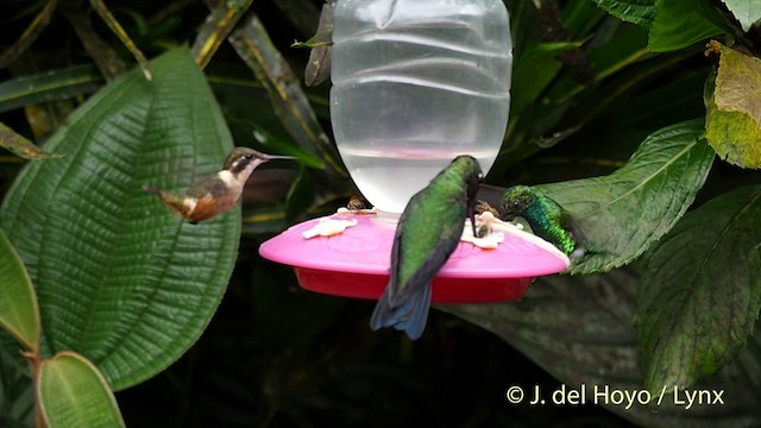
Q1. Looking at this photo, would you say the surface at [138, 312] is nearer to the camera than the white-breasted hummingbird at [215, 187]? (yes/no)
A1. No

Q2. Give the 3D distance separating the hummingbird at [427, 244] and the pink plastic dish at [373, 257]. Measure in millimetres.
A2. 41 millimetres

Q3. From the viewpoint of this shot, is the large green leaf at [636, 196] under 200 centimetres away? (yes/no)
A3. Yes

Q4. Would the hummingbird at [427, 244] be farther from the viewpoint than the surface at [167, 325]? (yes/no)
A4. No

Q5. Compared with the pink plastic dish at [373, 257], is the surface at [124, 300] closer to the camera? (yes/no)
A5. No

